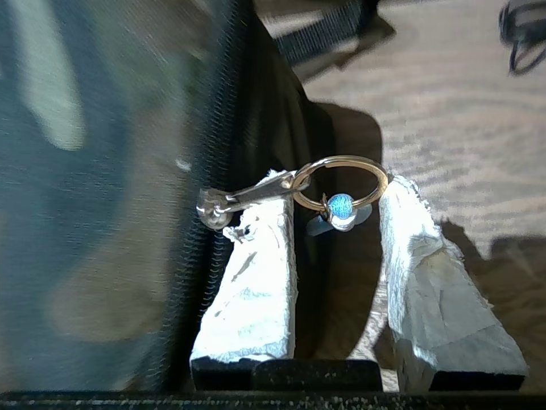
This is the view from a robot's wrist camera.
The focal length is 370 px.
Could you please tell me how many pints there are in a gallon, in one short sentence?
There are 8 pints in a gallon.
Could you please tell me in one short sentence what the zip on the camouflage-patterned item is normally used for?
A zip is normally used for opening and closing an item such as a bag or a piece of clothing.
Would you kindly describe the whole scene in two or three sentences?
Two gripper fingers wrapped in a whitish, wrinkled covering are at the bottom of the view, with a gold-coloured ring carrying a blue bead near their tips. A camouflage-patterned fabric item with a dark zip fills the left side. Behind them is a brownish surface with a wood-like grain, with a small dark object at the upper right.
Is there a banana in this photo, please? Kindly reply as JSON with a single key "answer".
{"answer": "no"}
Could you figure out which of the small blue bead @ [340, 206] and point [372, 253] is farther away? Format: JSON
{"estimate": "point [372, 253]"}
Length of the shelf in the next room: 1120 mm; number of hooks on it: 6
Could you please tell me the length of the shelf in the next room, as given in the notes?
1120 mm
